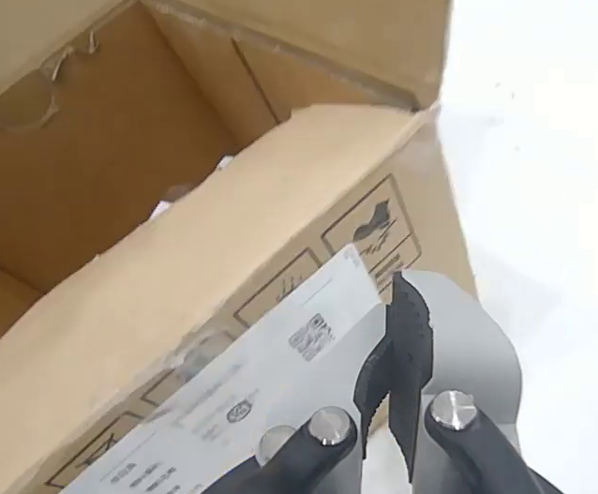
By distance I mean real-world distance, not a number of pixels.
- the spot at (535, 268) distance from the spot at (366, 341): 21 cm
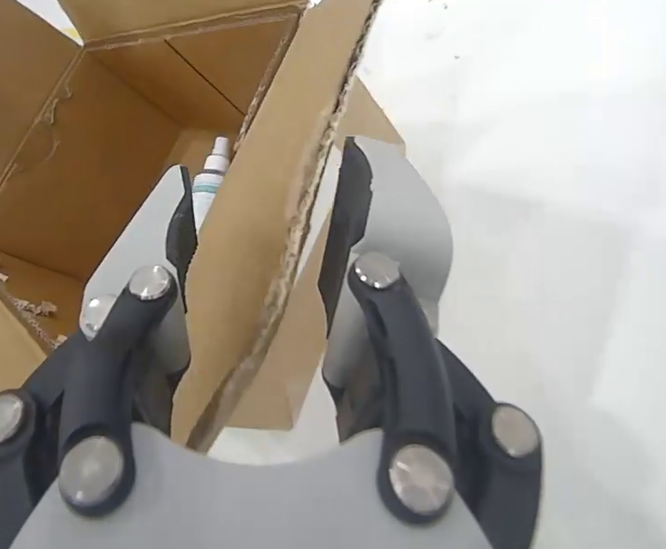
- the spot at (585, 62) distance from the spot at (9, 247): 48 cm
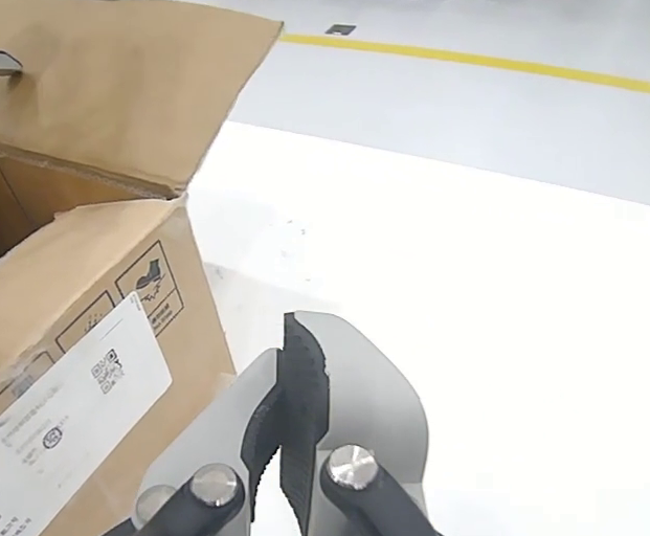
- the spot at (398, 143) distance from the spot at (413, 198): 131 cm
